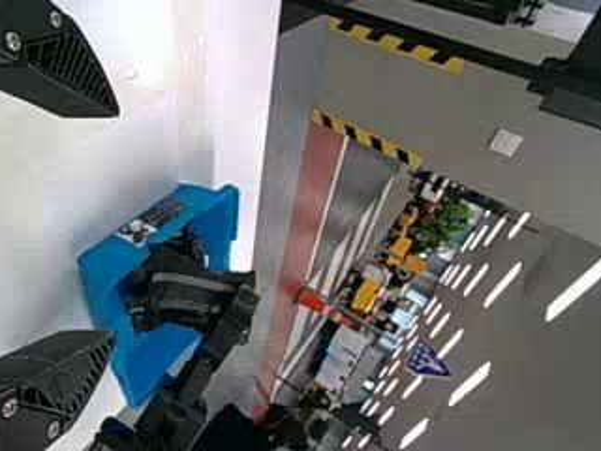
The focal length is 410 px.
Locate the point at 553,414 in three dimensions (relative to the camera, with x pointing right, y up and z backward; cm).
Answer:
(231.6, -174.7, -397.1)

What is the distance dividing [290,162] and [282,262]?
1.267 m

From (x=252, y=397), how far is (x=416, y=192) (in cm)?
650.5

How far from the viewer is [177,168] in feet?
1.726

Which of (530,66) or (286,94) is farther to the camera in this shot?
(286,94)

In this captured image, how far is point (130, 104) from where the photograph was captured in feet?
1.333

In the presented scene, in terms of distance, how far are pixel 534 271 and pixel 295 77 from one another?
5137 millimetres

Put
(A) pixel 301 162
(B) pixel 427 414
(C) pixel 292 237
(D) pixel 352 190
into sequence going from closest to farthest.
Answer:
(A) pixel 301 162
(C) pixel 292 237
(D) pixel 352 190
(B) pixel 427 414

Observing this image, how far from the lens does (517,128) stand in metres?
2.229

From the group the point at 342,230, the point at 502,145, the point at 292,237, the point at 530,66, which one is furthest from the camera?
the point at 342,230

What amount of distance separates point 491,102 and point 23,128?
2338mm

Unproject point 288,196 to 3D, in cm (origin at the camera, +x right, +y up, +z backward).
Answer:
(-10.6, 23.1, -323.0)

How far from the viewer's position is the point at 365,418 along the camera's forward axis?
7840 mm

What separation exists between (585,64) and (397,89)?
1.169 metres

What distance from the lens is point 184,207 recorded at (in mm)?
496

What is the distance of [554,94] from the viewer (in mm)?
1462

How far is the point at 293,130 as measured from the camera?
271.5cm

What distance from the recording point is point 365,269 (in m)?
9.154

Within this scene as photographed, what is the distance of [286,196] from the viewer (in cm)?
320.3

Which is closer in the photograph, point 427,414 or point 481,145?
point 481,145

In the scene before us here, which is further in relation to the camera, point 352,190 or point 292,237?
point 352,190

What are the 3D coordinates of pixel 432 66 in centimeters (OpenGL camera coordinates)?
(71.1, 86.4, -227.1)

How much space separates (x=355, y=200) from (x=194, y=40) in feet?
15.976
